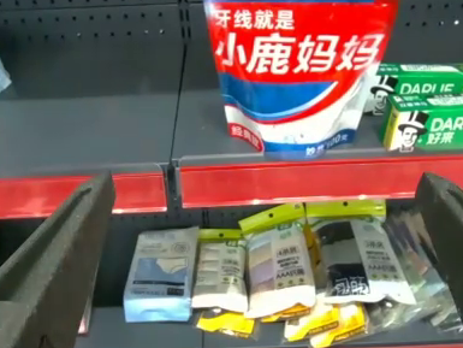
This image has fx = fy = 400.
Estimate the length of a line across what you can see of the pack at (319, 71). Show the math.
Real size ≈ 13.2 cm
Edge pixels: (217, 71), (375, 71)
Apparent size = 375 − 217 = 158 px
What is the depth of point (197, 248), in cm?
78.1
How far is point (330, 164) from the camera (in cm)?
37.3
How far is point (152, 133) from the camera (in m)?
0.416
